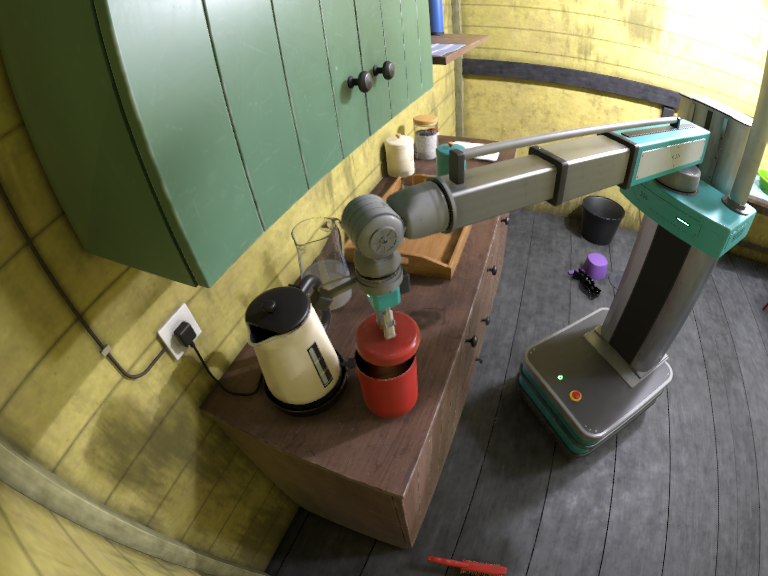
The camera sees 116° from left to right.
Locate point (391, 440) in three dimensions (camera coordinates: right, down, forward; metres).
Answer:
(0.014, 0.281, 0.660)

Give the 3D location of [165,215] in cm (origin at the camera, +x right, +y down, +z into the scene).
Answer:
(-19.5, -6.5, 29.6)

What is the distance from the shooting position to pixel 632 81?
5.655 ft

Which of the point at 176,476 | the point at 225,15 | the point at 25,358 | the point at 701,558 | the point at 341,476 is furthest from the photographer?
the point at 701,558

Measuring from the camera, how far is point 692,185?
698 millimetres

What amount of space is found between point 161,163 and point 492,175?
42.1 cm

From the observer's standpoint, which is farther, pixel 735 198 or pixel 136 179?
pixel 735 198

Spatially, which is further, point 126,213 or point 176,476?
point 176,476

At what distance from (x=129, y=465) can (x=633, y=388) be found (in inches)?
63.32

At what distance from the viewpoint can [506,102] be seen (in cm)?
221.6

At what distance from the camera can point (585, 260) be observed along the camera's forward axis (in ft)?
6.941

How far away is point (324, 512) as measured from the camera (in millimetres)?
1136

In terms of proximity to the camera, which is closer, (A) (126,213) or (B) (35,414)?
(A) (126,213)

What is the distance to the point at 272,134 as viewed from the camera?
1.261ft

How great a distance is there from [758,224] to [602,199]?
1363mm

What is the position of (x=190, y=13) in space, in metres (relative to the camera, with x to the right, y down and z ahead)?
(-0.165, -0.234, 0.234)

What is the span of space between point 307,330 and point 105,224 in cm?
36.2

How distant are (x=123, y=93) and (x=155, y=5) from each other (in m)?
0.077

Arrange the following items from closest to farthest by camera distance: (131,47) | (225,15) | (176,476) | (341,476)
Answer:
(131,47)
(225,15)
(341,476)
(176,476)

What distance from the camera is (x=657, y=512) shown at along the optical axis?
3.450 ft

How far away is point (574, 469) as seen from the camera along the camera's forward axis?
1.279 meters

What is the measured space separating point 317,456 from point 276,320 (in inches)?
10.48

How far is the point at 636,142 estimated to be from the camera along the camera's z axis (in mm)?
563
